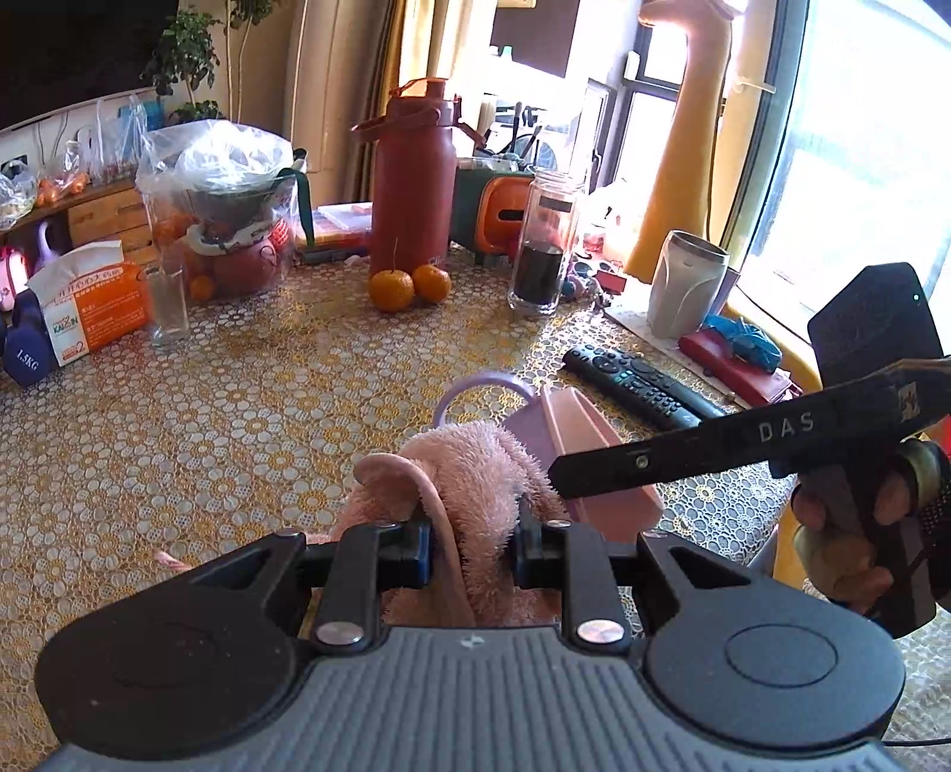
- To reach the bagged bowl at pixel (223,196) from the image centre, should the gripper move away from or towards the image's right edge?
- Away from.
- To get the remote at pixel (636,386) out of the picture by the longest sideways route, do I slide it left or right?
- Left.
- If this photo were cut into a left photo and a right photo, which one, left or right, would the remote at pixel (636,386) mostly be missing from?
- Left.
